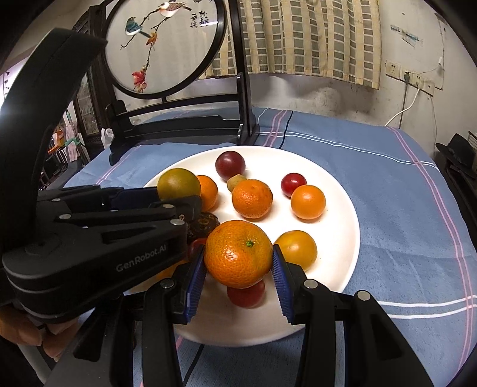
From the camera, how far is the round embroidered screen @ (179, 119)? 34 cm.
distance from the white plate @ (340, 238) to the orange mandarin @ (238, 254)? 12 cm.
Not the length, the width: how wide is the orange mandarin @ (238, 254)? 4 cm.
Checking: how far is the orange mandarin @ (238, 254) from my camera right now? 10 cm.
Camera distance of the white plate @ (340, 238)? 16 cm.
